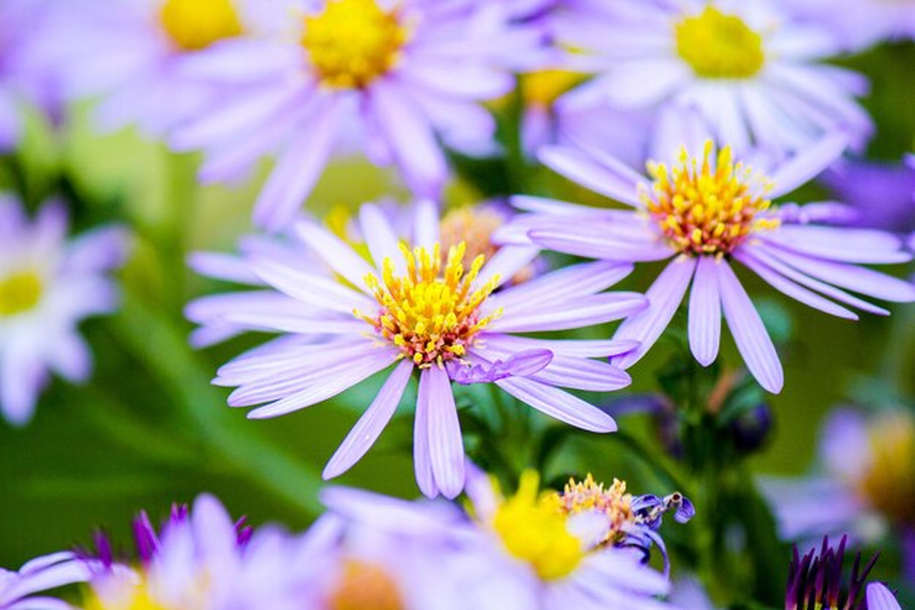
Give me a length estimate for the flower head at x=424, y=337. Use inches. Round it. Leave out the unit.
1
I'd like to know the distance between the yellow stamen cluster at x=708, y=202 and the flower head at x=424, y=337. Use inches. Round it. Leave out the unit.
1
